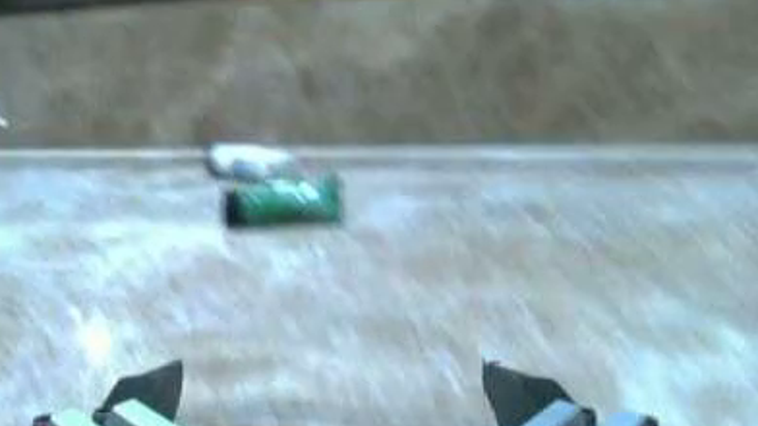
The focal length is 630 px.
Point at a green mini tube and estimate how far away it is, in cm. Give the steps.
Location: (285, 202)
Endpoints: (224, 205), (340, 199)
Apparent size = sqrt((340 - 224)^2 + (205 - 199)^2) = 116 px
Real size: about 9.9 cm
Depth = focal length * real size / apparent size = 630 * 9.9 / 116 = 53.8 cm
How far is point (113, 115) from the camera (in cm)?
75.4
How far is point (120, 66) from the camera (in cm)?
73.8
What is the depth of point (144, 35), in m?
0.724
